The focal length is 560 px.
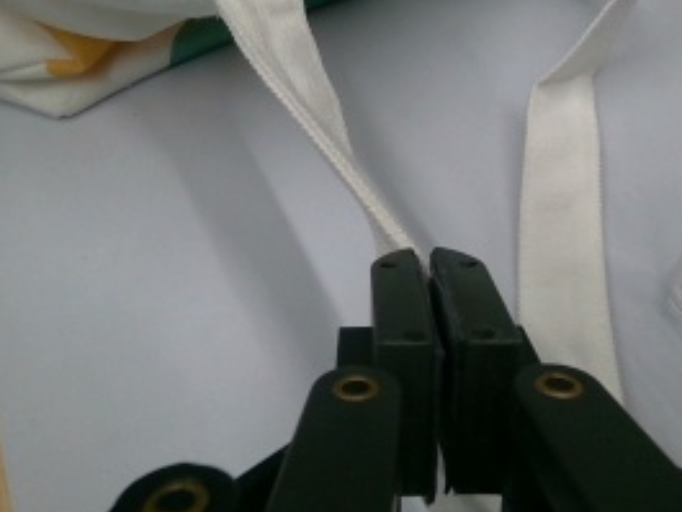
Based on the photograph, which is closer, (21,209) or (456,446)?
(456,446)

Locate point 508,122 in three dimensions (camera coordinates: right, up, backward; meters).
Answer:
(0.056, 0.045, -0.184)

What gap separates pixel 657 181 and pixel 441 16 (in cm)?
10.2

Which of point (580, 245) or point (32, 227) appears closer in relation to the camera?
point (580, 245)

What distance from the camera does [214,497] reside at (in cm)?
5.7

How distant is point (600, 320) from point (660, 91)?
0.296 feet

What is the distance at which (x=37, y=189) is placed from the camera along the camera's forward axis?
8.10 inches

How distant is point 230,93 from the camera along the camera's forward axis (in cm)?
21.2

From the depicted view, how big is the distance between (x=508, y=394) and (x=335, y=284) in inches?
3.84

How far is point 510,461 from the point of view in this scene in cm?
7.5

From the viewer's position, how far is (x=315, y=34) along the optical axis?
0.720 feet

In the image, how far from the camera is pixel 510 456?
0.247 feet

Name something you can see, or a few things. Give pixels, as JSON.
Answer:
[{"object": "strap", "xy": [335, 129]}]

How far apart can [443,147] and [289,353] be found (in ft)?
0.274

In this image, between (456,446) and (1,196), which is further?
(1,196)

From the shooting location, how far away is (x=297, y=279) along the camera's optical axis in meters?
0.170

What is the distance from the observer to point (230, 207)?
0.188m

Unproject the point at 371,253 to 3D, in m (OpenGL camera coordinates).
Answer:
(0.010, 0.001, -0.170)
